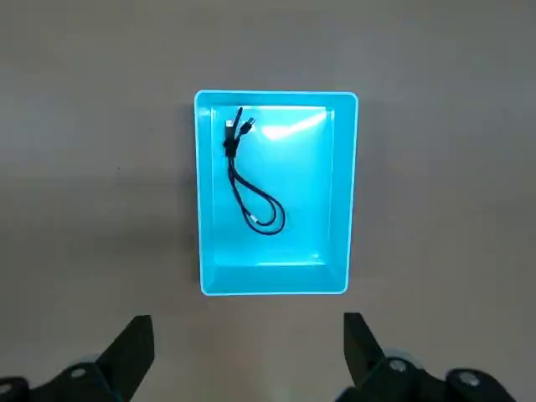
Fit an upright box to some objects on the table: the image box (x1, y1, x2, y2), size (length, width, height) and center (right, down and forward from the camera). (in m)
1. blue plastic tray: [194, 90, 358, 296]; [0.326, 0.247, 0.087]; [0.010, -0.012, 0.554] m

